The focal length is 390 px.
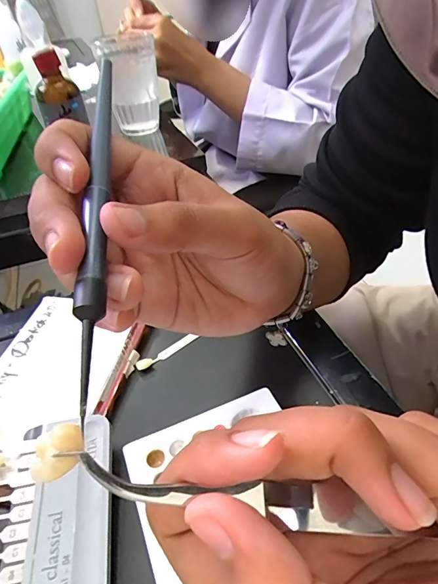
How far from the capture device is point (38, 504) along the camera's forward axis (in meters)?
0.193

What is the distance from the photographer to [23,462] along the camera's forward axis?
0.685 ft

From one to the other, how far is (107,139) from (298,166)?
47.4cm

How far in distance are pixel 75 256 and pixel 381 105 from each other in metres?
0.239

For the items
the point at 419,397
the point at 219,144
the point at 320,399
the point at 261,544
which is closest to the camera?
the point at 261,544

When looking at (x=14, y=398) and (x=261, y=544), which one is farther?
(x=14, y=398)

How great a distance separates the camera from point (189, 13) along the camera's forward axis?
629 mm

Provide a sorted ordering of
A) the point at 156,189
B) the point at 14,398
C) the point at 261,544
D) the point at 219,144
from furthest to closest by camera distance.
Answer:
the point at 219,144, the point at 14,398, the point at 156,189, the point at 261,544

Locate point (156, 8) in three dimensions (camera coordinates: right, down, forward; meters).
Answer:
(-0.098, -0.445, 0.606)

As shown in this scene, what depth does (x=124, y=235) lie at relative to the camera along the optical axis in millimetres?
117

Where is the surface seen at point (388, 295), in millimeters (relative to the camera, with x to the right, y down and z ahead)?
(202, 4, 460)

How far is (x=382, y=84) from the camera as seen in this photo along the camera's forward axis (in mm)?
249

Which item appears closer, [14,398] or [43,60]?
[14,398]

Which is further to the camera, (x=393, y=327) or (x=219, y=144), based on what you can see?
(x=219, y=144)

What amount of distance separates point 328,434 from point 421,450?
0.080 ft

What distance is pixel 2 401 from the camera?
245 millimetres

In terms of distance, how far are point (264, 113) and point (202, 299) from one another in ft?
1.480

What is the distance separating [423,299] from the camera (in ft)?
1.434

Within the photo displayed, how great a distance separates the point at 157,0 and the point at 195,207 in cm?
63.6

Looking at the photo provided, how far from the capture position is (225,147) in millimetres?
695

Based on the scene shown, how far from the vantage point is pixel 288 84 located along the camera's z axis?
583 mm

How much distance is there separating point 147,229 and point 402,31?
0.652 ft

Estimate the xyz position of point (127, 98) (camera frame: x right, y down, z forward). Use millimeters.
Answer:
(-100, -210, 421)
